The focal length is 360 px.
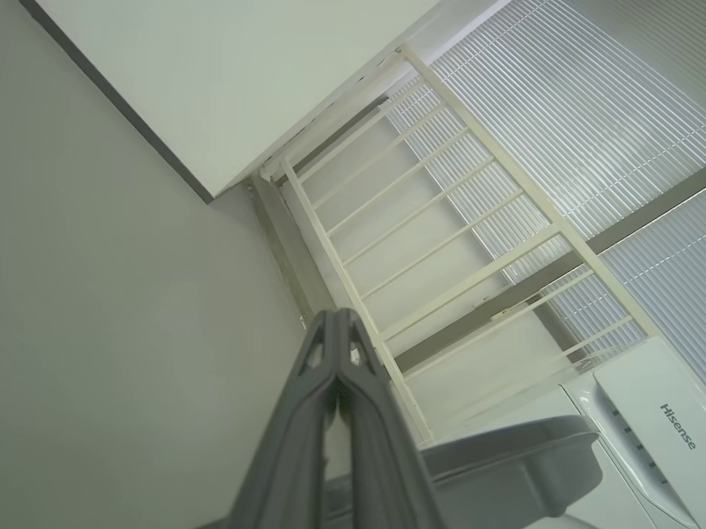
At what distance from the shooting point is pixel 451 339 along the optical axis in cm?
129.5

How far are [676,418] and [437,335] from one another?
926 mm

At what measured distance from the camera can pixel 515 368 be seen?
3.930ft

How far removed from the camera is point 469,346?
1.26 m

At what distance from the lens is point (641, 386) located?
41.7 cm

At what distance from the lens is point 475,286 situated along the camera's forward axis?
129.3cm

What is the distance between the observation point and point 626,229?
4.085 ft

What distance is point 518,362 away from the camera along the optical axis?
3.935ft

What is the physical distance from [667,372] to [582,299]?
0.86 meters

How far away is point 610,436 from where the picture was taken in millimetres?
425

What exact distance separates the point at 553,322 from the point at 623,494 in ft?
2.83

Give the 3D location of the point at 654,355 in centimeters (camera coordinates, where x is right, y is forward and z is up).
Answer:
(36.6, 42.1, -11.1)

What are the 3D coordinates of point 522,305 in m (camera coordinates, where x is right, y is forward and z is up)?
(0.588, 1.235, -0.144)

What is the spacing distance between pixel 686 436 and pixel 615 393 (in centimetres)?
8.2

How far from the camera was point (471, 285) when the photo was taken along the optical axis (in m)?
1.28

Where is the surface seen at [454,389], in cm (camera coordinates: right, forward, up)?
(35.6, 122.6, -43.8)
